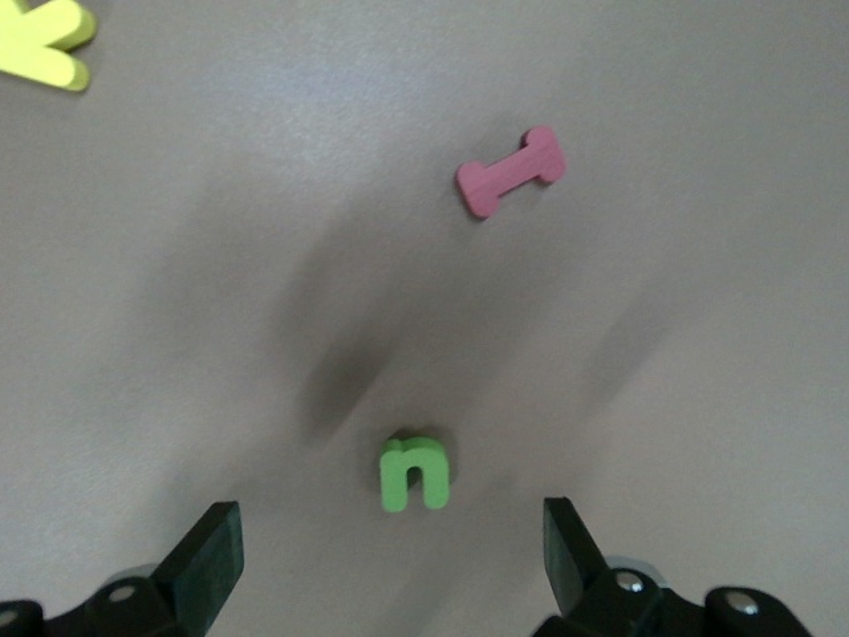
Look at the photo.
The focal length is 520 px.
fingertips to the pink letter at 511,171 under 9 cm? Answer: nope
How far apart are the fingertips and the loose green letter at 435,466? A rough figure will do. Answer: My estimate: 0.02 m.
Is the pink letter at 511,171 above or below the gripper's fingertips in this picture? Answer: In the picture, the pink letter at 511,171 is above the gripper's fingertips.
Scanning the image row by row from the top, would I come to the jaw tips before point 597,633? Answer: Yep.
